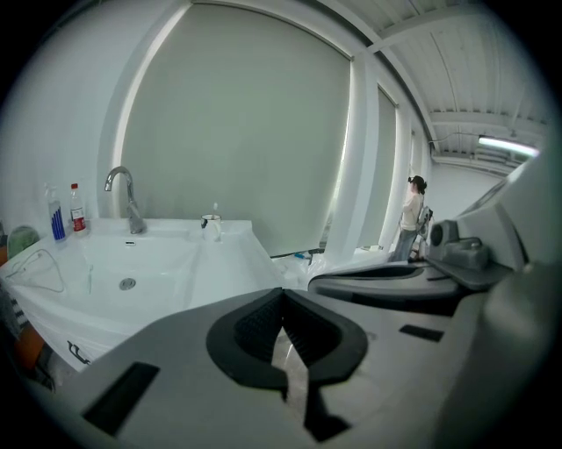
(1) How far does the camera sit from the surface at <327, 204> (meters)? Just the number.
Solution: 1.129
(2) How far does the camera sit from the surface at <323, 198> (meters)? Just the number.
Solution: 1.089
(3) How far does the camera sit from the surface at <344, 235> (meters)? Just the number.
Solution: 1.066
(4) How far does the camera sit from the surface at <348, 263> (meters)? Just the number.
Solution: 1.153
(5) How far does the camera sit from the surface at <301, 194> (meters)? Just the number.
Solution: 0.973
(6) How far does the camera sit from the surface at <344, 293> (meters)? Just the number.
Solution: 0.082
